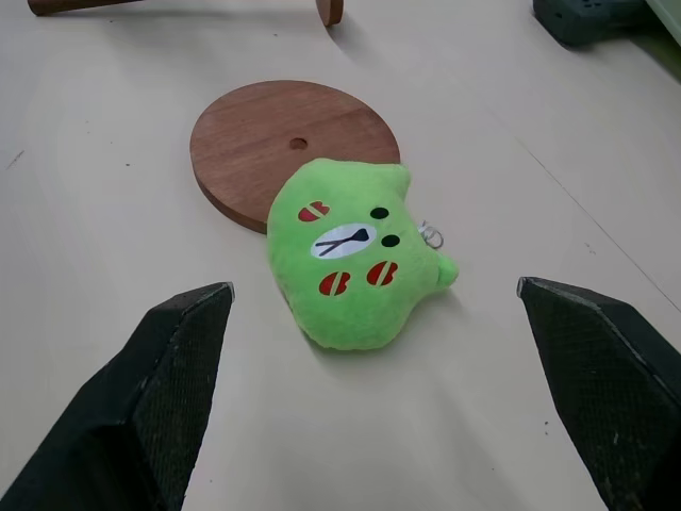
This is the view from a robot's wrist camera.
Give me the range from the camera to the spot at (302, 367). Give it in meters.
0.215 m
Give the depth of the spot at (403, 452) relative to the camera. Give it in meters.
0.199 m
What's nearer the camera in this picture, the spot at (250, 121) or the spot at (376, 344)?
the spot at (376, 344)
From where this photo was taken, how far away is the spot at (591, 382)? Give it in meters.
0.074 m
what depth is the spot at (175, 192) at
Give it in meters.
0.262 m
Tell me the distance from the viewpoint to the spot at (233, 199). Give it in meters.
0.254 m
